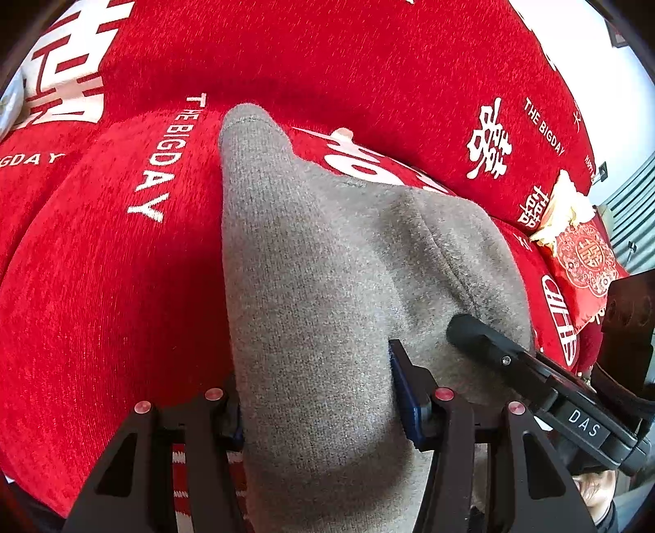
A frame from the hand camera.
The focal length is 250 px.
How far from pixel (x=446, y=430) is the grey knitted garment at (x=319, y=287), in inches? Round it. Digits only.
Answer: 3
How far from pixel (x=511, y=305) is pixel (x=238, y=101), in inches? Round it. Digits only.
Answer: 16
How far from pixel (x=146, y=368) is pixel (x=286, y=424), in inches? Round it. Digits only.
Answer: 4
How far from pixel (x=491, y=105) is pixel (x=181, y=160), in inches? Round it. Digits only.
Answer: 22
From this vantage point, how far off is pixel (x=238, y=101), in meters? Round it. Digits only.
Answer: 0.29
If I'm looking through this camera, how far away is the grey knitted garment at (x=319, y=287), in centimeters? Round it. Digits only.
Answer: 10
